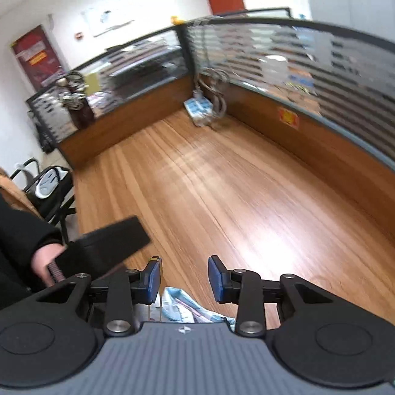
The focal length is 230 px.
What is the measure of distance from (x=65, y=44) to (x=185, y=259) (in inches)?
143.75

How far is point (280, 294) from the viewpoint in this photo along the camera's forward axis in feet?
0.275

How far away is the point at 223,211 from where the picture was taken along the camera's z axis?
520 mm

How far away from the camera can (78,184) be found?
2.433ft

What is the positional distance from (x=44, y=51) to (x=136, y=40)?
9.773 feet

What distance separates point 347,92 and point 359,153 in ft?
0.403

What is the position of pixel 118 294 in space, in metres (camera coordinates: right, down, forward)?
(-0.028, 0.034, 0.072)

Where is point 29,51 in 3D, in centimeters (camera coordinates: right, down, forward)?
(-237.9, -216.7, 205.8)

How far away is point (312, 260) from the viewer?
38.5 cm

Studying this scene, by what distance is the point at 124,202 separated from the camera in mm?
615

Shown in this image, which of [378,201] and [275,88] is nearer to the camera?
[378,201]

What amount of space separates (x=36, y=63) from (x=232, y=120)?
333.8cm

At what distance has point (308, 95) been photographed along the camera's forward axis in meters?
0.414

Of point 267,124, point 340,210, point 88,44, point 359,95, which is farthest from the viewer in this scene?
point 88,44

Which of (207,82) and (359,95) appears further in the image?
(207,82)

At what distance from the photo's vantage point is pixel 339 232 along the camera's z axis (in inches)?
15.82

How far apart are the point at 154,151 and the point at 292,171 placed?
0.441 meters

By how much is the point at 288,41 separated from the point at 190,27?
1.354 ft

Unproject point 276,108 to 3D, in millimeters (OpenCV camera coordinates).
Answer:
(206, -231, 529)

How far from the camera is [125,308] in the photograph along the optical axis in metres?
0.063

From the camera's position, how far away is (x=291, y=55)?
38.1 centimetres

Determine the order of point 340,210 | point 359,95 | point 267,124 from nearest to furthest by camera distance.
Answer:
point 359,95 < point 340,210 < point 267,124
